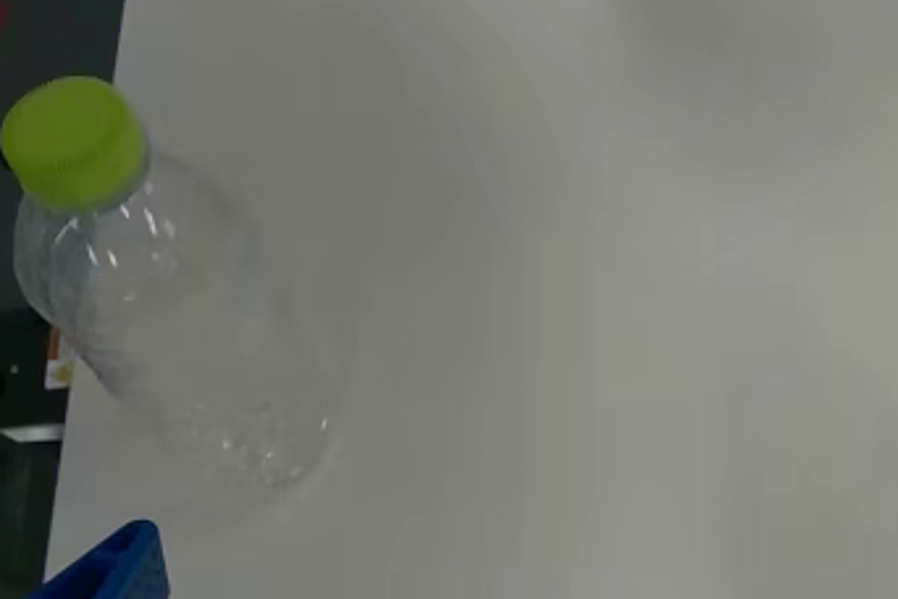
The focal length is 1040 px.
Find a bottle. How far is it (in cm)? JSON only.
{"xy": [171, 295], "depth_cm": 27.9}
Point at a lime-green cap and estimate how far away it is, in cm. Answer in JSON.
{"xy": [66, 143], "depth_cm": 24.6}
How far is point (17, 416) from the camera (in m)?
1.011
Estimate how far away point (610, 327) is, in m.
0.448
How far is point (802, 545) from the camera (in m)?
0.400
